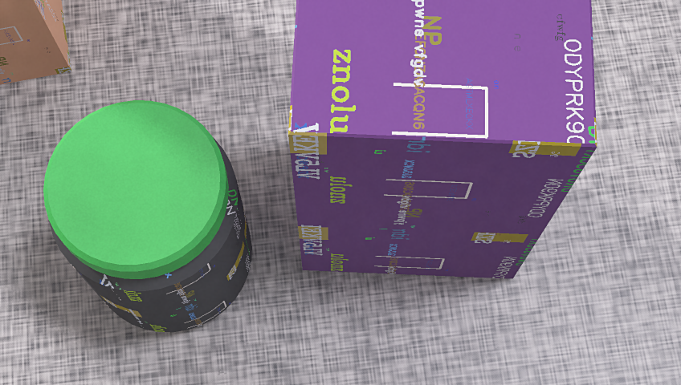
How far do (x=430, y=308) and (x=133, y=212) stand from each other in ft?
0.517

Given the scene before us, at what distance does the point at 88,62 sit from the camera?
0.531m

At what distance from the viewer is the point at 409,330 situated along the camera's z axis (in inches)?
19.24

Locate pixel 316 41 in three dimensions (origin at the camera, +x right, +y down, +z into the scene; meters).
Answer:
(-0.008, -0.049, 0.348)

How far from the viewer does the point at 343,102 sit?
0.341 m

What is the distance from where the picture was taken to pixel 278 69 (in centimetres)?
53.0

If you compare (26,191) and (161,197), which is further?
(26,191)

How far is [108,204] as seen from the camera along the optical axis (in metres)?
0.398

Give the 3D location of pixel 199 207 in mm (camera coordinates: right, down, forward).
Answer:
(-52, 5, 398)

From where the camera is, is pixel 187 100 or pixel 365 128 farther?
pixel 187 100

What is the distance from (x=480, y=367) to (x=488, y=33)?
0.615 feet

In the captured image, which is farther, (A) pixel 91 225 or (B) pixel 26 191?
(B) pixel 26 191

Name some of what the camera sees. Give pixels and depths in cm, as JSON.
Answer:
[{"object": "box", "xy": [436, 131], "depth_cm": 33.8}]

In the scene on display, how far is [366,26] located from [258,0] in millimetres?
204

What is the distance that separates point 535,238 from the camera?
0.434 m

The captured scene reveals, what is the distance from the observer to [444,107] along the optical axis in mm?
341

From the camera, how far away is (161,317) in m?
0.452

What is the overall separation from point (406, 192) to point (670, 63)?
0.212m
